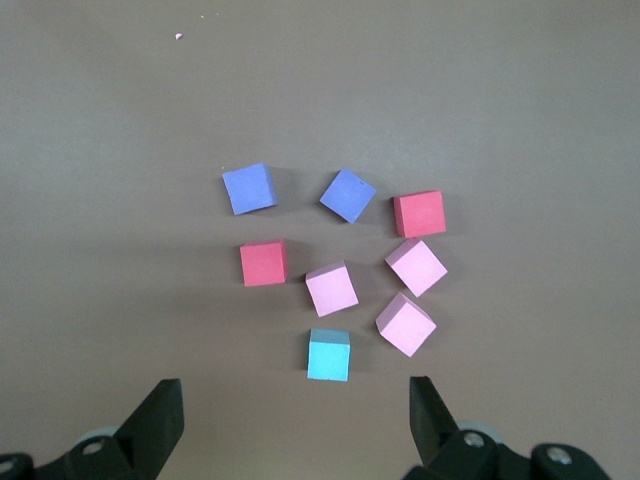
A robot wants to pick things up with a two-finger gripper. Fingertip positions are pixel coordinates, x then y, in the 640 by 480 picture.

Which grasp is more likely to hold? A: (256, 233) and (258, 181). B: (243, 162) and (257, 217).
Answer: B

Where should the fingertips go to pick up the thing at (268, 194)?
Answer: [[226, 196], [278, 181]]

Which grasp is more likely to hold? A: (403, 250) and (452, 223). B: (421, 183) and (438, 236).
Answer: B

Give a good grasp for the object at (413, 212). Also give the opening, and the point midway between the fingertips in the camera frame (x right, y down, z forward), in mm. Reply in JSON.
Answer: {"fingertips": [[410, 188], [424, 238]], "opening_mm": 79, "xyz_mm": [143, -42, 582]}

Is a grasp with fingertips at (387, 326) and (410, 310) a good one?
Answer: No

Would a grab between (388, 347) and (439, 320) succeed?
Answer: Yes

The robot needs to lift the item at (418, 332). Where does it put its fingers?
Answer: [[388, 344], [425, 305]]

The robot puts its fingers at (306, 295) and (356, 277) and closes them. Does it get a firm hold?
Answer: Yes

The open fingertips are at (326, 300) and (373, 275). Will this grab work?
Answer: No

